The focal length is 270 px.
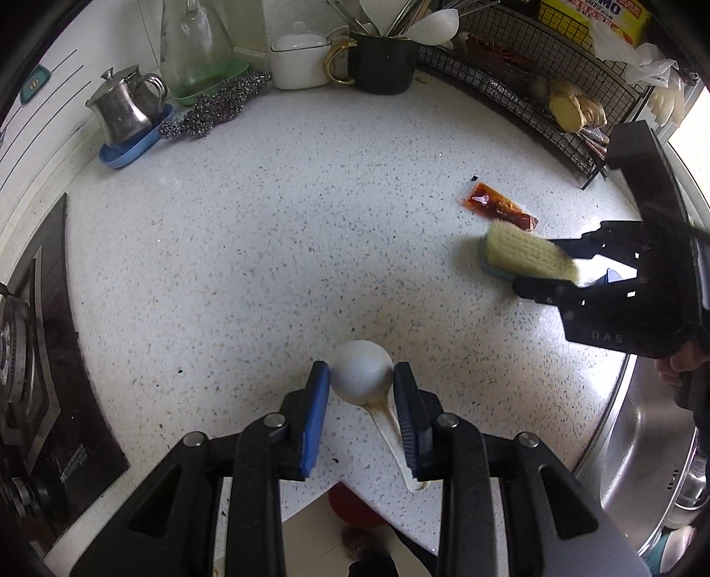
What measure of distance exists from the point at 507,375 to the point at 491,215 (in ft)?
0.439

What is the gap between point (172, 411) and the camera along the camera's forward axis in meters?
0.142

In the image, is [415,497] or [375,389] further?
[415,497]

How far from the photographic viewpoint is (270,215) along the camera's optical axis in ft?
0.642

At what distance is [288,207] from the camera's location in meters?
0.199

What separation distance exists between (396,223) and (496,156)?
0.165m

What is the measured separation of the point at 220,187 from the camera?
0.670ft

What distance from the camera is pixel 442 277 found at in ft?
0.609

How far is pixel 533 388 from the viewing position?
0.161 m

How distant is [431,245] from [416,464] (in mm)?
161

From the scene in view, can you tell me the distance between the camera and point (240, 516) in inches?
1.56

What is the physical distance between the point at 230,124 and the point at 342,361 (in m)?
0.292

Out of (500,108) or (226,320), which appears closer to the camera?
(226,320)

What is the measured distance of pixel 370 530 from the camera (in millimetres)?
126

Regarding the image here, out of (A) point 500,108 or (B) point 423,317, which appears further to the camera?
(A) point 500,108

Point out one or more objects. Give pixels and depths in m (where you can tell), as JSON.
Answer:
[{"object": "speckled white stone counter", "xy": [266, 249], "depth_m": 0.186}, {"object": "steel sink", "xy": [643, 444]}, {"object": "white plastic soup spoon", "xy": [361, 373], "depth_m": 0.109}]

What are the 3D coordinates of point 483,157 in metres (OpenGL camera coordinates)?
(0.131, 0.148, -0.237)

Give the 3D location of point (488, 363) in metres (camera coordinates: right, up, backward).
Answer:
(0.089, -0.045, -0.166)
